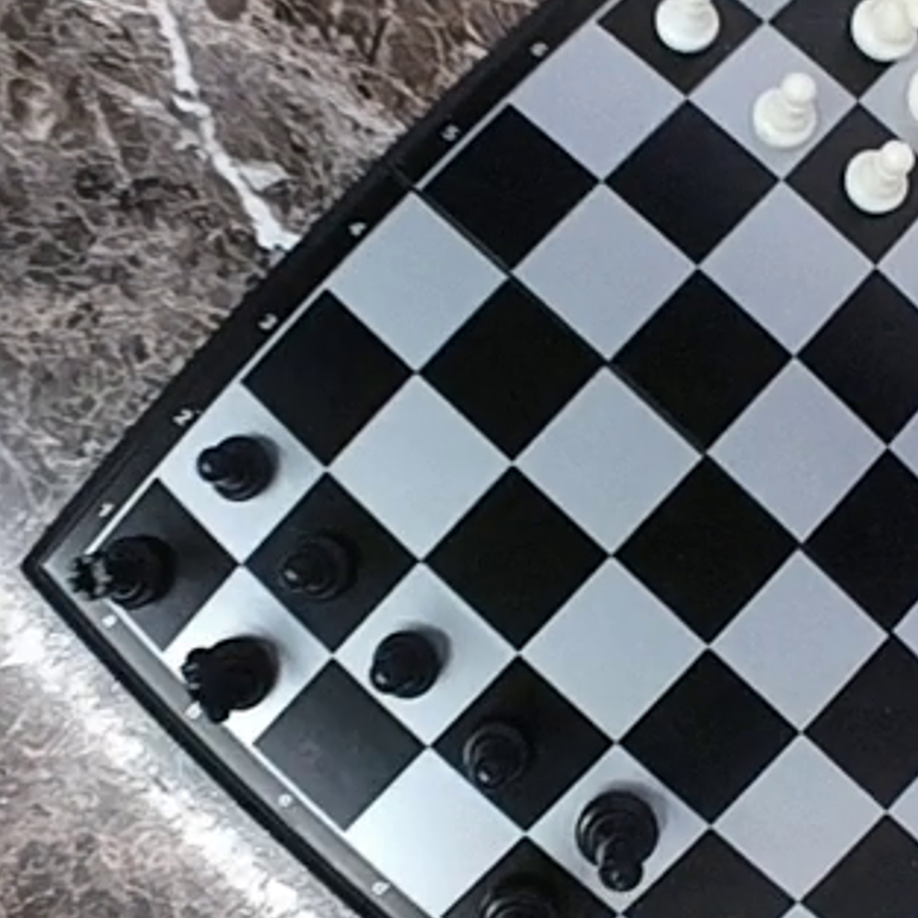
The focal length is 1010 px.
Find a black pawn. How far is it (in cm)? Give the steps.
Location: (614, 831)
Edges: (577, 824), (651, 854)
Size in pixels = √((651 − 577)² + (854 − 824)²) = 80 px
Actual size ≈ 1.8 cm
Distance = focal length × actual size ÷ size in pixels = 1010 × 1.8 ÷ 80 = 22.7 cm
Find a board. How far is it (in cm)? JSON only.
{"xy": [655, 426], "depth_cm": 23.5}
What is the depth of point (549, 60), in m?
0.240
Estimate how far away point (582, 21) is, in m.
0.240
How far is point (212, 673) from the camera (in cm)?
21.2
